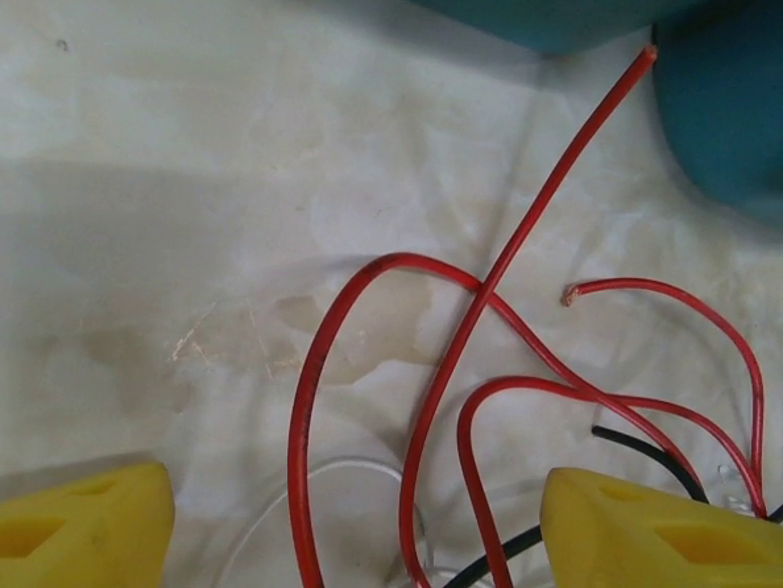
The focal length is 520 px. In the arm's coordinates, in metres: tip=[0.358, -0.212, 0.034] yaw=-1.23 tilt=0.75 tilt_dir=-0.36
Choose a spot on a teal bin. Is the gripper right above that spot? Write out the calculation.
Teal bin: pixel (559, 17)
Going straight down, the gripper lands at: (316, 473)
Offset right in the picture ≈ 0.047 m
Offset up in the picture ≈ 0.101 m
Picture right, in the arm's axes = (cos(yaw), sin(yaw)) = (cos(-1.23), sin(-1.23)) = (0.334, -0.942)
Picture up, in the arm's axes = (-sin(yaw), cos(yaw)) = (0.942, 0.334)
Move = offset right * picture right + offset up * picture up = 0.047 * (0.334, -0.942) + 0.101 * (0.942, 0.334) = (0.111, -0.011) m
New position = tip + move = (0.358, -0.212) + (0.111, -0.011) = (0.469, -0.223) m
Distance to move = sqrt(0.111^2 + (-0.011)^2) = 0.112 m
Lined up (within 0.02 m)? 0.112 >= 0.02, so no
